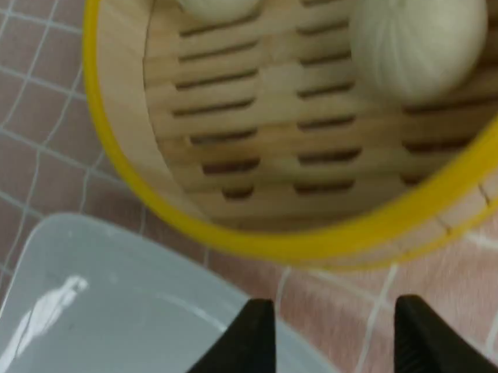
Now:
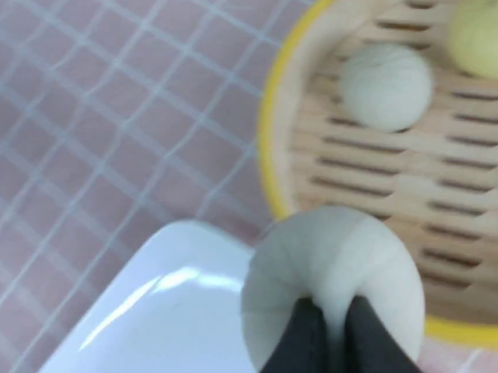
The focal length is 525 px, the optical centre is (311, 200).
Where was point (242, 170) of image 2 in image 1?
hidden
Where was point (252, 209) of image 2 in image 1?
hidden
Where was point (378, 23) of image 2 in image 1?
out of view
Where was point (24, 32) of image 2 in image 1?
out of view
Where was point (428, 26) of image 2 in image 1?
out of view
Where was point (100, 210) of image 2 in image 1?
out of view
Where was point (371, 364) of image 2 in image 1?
on the gripper
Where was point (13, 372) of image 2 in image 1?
out of view
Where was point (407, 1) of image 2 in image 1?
out of view
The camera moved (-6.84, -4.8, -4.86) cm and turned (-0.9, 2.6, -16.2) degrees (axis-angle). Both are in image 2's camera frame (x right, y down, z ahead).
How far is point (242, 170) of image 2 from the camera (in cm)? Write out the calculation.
Match in image 1: hidden, so can't triangulate
Depth ≈ 36.4 cm
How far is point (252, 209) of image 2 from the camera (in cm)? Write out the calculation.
Match in image 1: hidden, so can't triangulate
Depth ≈ 35.4 cm
